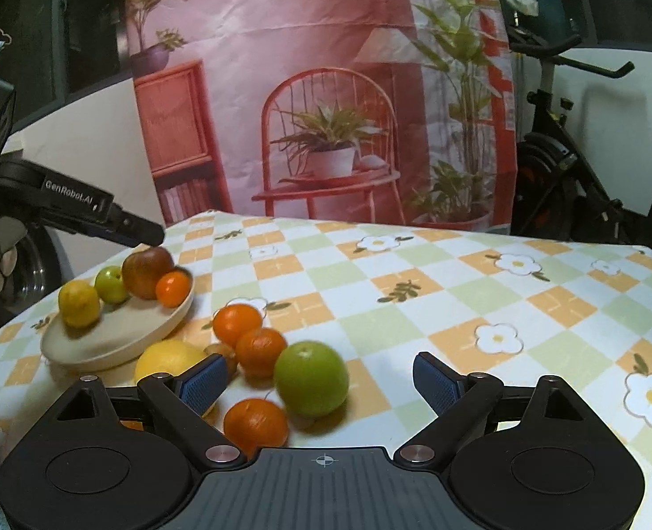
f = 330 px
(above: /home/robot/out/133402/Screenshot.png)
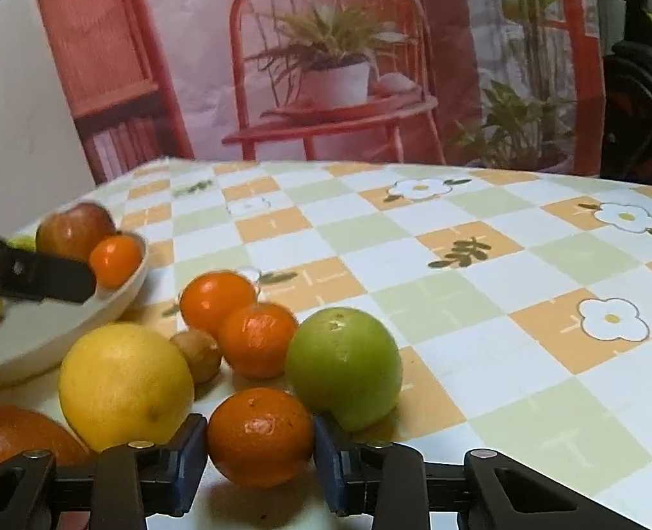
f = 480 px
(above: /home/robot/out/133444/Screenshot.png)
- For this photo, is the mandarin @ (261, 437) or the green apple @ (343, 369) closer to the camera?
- the mandarin
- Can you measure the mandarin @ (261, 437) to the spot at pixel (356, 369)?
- ~5 cm
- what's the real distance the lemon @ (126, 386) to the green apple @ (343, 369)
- ~8 cm
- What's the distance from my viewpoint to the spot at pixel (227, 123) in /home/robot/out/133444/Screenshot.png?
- ~91 cm
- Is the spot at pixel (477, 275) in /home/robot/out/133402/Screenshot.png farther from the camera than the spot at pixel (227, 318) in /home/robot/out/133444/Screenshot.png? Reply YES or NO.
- YES
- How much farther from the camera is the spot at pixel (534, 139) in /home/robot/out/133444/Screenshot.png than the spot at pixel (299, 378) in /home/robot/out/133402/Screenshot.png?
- 90 cm
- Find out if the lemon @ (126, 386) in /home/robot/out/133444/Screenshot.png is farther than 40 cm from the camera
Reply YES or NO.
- NO
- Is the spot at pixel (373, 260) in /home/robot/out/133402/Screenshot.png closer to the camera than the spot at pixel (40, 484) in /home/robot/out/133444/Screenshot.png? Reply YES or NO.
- NO
